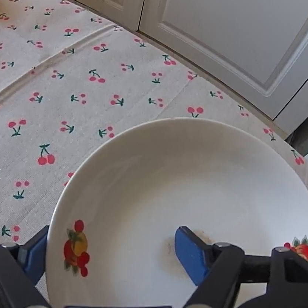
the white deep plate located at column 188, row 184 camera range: 17.6 centimeters
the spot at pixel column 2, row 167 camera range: 17.3 centimeters
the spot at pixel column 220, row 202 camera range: 17.8 centimeters
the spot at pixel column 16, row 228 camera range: 15.5 centimeters
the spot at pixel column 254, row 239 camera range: 17.4 centimeters
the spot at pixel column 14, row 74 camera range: 21.6 centimeters
